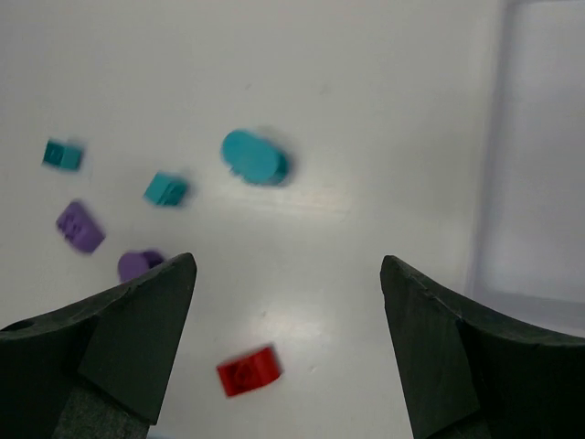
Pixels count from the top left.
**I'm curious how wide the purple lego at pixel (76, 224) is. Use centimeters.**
about 3.6 centimetres

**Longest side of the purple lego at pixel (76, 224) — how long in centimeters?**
about 5.8 centimetres

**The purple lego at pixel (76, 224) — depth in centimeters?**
about 41.0 centimetres

